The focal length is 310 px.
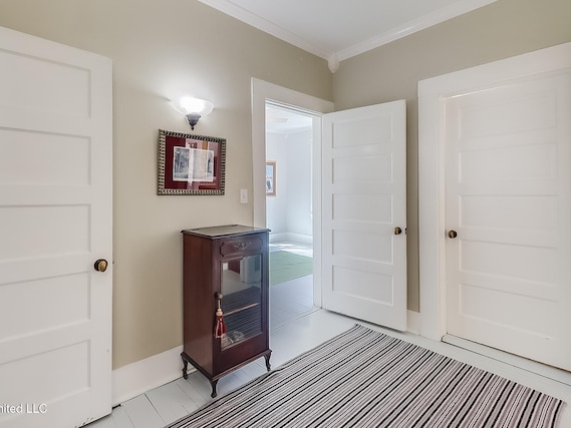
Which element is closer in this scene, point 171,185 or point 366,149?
point 171,185

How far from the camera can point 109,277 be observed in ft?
5.75

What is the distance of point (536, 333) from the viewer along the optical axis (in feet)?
7.51

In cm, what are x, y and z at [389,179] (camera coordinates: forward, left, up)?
(278, -93, 31)

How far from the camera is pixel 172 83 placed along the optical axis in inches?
82.9

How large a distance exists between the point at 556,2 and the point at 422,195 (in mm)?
1506

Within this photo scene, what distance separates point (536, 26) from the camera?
214 centimetres

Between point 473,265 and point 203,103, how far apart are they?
2470mm

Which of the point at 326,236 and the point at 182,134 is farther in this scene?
the point at 326,236

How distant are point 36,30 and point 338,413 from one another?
2667 millimetres

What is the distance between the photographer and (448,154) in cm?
263

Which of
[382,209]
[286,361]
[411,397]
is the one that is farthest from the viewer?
[382,209]

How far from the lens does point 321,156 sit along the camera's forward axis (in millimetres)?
3273

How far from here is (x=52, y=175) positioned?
158 centimetres

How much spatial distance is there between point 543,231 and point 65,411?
320 cm

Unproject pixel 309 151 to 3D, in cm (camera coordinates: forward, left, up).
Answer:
(734, -57, 148)

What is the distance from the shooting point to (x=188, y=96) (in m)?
2.15

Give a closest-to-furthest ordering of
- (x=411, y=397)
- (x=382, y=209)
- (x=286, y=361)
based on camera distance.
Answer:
(x=411, y=397) → (x=286, y=361) → (x=382, y=209)

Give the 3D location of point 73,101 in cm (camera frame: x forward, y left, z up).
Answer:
(162, 113, 60)

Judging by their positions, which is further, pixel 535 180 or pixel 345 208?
pixel 345 208

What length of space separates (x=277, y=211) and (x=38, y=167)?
20.8 ft

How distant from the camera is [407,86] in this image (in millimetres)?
2763

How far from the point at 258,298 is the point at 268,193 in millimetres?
5636
